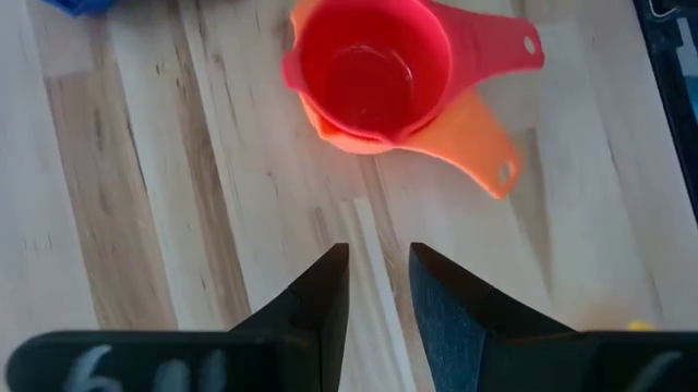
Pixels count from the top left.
> Would a rule saying the gripper must be to the left of the handle at column 464, row 137, in the camera's view, be satisfied?
Yes
> Zoomed in at the bottom of this image and scrolling up, which of the red cup at column 386, row 58 or the handle at column 464, row 137 comes into view first?
The handle
> To move the handle at column 464, row 137 to the centre of the picture, should it be slid left or right?
Left
